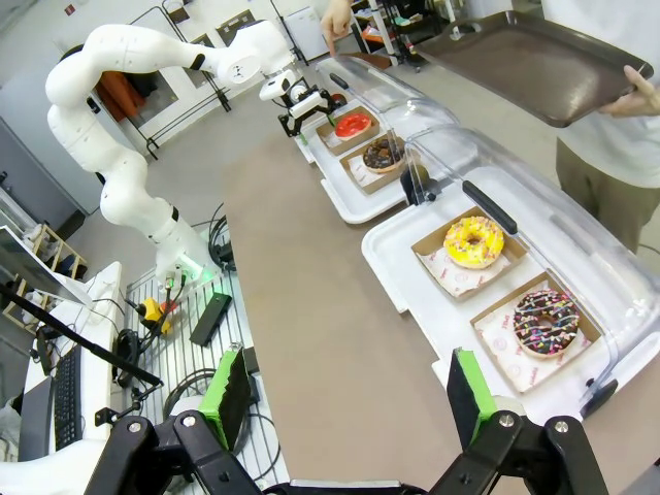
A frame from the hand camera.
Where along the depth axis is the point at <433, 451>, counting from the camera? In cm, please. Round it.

Looks like 43 cm.

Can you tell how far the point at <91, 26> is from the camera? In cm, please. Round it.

Maybe 286 cm.

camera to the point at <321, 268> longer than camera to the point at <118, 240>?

nope

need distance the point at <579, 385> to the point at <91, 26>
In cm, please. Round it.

Estimated: 461 cm.

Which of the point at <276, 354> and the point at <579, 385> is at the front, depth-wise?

That would be the point at <579, 385>.

